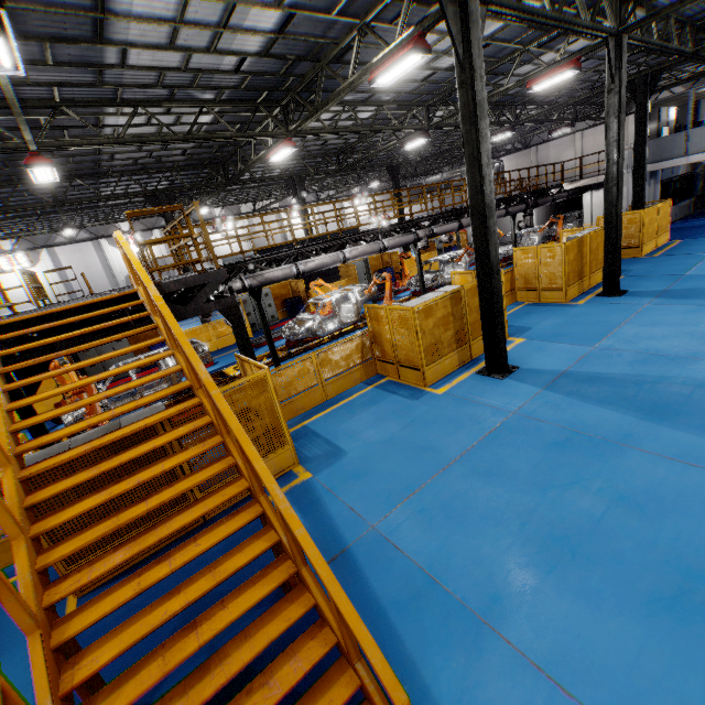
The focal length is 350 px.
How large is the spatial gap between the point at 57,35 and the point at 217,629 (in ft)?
35.1

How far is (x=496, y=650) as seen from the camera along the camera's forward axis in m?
3.66

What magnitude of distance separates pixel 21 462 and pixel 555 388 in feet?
30.9

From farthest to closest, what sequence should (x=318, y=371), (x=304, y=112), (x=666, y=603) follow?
(x=304, y=112) > (x=318, y=371) > (x=666, y=603)

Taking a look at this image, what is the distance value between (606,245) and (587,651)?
1344 cm

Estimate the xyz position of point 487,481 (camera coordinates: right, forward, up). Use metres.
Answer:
(2.24, 5.86, -2.15)

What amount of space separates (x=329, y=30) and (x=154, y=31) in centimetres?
416

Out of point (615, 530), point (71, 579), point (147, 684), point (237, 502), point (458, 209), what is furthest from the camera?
point (458, 209)

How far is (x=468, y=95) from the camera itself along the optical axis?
732 centimetres

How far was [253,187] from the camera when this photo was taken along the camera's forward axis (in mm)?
27281

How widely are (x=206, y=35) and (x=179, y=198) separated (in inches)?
741

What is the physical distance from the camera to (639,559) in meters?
4.20

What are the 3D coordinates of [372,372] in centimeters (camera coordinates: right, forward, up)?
(64, 1100, -64)

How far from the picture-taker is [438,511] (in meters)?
5.50

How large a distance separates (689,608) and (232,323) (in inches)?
316

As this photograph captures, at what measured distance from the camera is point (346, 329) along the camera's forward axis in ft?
52.7

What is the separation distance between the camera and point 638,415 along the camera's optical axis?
659 cm

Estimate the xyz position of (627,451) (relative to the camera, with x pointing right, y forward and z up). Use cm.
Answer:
(454, 583, -163)

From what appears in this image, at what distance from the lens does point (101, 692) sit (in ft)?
9.77

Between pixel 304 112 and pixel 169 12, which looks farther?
pixel 304 112

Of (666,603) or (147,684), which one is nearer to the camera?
(147,684)

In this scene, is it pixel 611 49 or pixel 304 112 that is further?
pixel 304 112

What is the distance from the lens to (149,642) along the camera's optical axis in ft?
14.9
